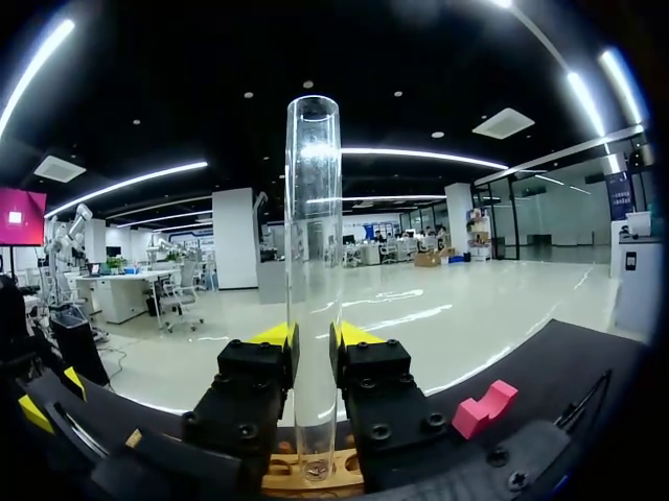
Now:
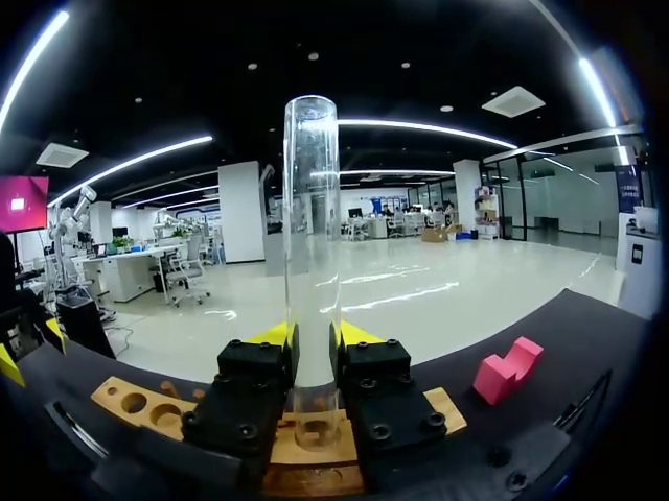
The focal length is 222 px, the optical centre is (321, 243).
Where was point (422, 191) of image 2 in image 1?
[415, 216]
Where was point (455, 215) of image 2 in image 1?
[447, 239]
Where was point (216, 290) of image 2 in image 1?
[210, 317]
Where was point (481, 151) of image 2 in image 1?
[472, 174]
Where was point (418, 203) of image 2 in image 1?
[410, 227]
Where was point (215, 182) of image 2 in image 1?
[209, 207]
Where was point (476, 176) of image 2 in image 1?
[467, 199]
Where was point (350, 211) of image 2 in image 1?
[343, 237]
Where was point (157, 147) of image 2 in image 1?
[153, 169]
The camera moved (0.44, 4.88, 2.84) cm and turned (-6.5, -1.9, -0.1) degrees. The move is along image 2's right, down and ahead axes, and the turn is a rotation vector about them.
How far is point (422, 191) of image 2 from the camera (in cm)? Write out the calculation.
Same point in image 1: (415, 216)
Lens distortion: too large to triangulate
Depth ≈ 544.8 cm
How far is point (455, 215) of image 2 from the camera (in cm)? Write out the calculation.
Same point in image 1: (447, 239)
Lens distortion: too large to triangulate
Depth ≈ 538.1 cm
